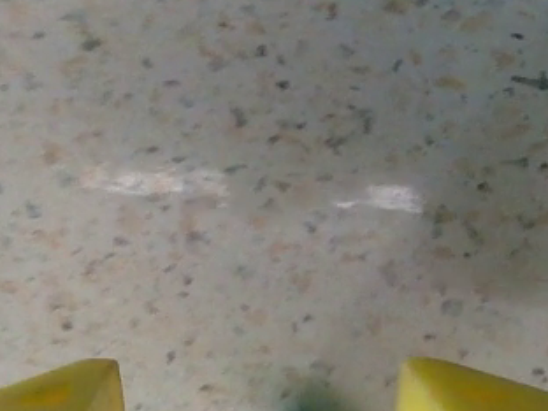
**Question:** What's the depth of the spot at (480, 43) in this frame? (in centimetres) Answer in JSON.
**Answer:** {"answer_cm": 8.9}

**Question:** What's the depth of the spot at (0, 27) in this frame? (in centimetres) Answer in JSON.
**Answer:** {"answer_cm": 10.8}

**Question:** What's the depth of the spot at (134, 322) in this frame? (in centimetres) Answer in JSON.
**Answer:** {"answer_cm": 13.1}

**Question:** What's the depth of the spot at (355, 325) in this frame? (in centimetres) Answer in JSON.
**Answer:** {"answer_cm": 11.7}

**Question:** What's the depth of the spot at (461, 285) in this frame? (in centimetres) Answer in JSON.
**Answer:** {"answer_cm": 10.8}

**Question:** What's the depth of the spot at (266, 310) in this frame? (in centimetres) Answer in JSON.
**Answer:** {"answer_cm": 12.0}

